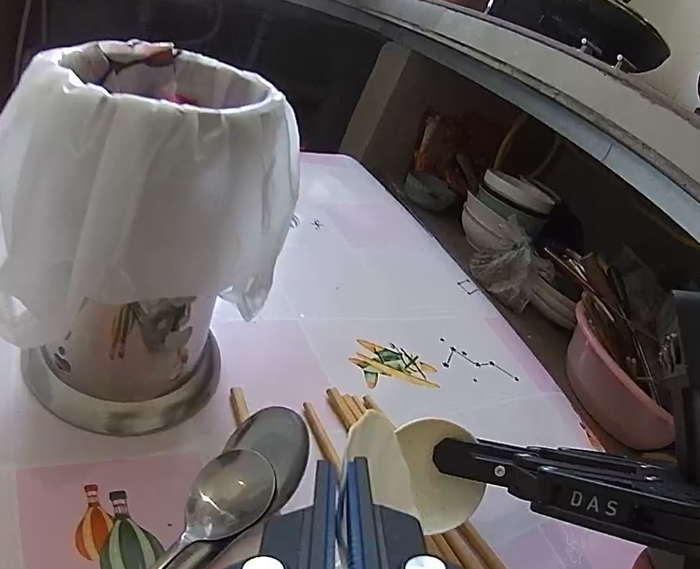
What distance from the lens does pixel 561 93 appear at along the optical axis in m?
0.566

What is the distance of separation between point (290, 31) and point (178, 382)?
1.348m

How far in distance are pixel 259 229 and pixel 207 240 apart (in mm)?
24

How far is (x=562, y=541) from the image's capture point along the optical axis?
10.53 inches

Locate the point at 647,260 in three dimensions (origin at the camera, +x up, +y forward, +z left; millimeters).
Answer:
(72, 869, -615)

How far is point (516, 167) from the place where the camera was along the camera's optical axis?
1205 mm

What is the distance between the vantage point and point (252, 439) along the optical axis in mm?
221

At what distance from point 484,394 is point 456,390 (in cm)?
2.8

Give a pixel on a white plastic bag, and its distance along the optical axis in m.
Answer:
(144, 208), 0.147 m

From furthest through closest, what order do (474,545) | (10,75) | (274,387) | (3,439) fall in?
(10,75) > (274,387) > (474,545) > (3,439)

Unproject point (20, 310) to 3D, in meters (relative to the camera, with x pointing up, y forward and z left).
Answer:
(-0.005, 0.154, 0.126)

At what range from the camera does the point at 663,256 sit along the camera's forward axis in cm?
83.6

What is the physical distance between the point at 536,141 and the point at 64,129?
4.076 ft

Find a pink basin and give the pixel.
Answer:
[606,381]

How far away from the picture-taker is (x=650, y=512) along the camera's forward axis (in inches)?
5.35

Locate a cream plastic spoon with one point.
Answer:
(376, 455)

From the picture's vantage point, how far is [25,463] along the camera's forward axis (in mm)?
180

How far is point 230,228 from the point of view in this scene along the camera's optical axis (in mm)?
175

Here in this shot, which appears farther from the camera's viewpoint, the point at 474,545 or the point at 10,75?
the point at 10,75

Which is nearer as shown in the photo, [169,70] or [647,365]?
[169,70]

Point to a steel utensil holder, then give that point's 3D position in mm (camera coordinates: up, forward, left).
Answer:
(132, 334), at (-20, 199, 97)
